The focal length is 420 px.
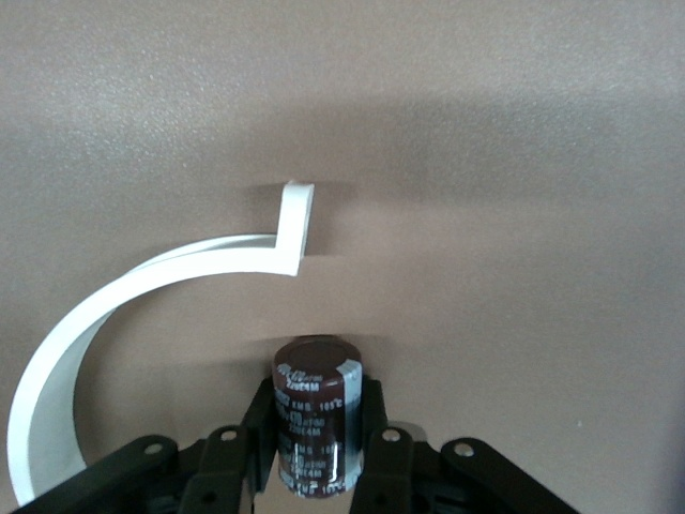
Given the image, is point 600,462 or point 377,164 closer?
point 377,164

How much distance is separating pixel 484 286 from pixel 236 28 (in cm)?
11.6

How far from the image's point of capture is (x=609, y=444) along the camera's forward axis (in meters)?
0.17

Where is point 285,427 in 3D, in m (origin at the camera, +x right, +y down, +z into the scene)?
(-0.019, 0.053, 0.132)

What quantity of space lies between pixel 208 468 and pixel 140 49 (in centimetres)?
11.8

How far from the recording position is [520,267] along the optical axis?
5.78 inches

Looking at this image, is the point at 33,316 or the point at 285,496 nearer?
the point at 33,316

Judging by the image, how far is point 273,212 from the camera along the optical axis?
5.40 inches

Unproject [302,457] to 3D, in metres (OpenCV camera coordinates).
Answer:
(-0.014, 0.062, 0.131)

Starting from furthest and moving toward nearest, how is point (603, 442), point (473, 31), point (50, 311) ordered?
point (603, 442) → point (50, 311) → point (473, 31)

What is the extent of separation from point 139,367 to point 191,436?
35 millimetres

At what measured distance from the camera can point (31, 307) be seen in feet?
0.47

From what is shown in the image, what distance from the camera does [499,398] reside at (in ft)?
0.54

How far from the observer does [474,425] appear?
16.7cm

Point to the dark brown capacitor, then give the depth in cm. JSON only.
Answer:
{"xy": [316, 416], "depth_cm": 12.7}

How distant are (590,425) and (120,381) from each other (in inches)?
7.36

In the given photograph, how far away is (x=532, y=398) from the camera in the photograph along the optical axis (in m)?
0.16

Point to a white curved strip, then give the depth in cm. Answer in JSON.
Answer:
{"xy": [119, 295], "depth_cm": 12.4}

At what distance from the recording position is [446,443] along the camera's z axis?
113 mm
